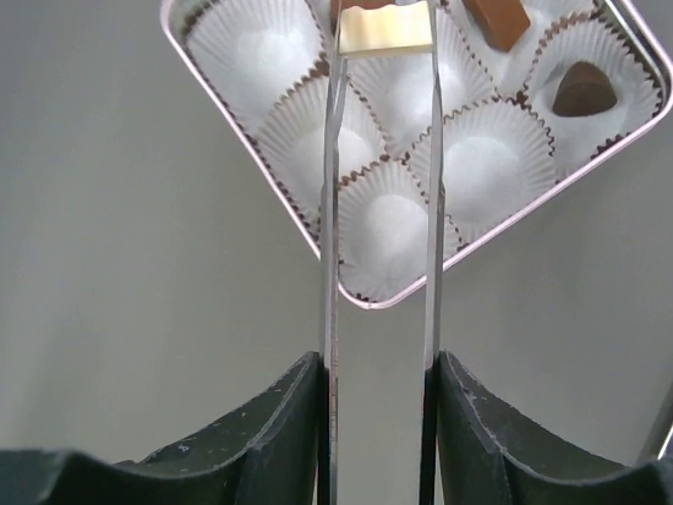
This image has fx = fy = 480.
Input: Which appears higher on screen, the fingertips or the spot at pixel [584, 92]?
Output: In the picture, the spot at pixel [584, 92] appears higher than the fingertips.
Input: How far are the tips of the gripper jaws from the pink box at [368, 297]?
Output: Roughly 8.1 cm.
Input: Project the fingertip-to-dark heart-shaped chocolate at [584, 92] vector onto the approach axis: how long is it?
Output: Close to 15.3 cm.
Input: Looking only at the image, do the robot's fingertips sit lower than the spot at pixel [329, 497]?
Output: No.
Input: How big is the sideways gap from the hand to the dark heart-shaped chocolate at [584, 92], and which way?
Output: It comes to 10.2 cm to the right.
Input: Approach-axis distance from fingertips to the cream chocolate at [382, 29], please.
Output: Looks like 5.6 cm.
